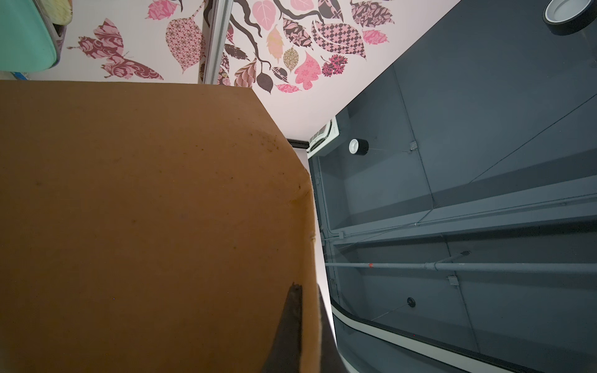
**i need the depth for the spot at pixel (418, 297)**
roughly 259 centimeters

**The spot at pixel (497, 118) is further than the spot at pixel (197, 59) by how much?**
roughly 141 centimeters

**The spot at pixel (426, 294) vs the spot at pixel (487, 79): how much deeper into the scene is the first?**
roughly 46 centimeters

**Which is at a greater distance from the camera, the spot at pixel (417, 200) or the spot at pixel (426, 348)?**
the spot at pixel (417, 200)

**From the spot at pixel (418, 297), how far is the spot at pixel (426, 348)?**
roughly 107 centimeters

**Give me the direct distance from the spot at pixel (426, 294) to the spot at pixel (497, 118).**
roughly 195 centimeters

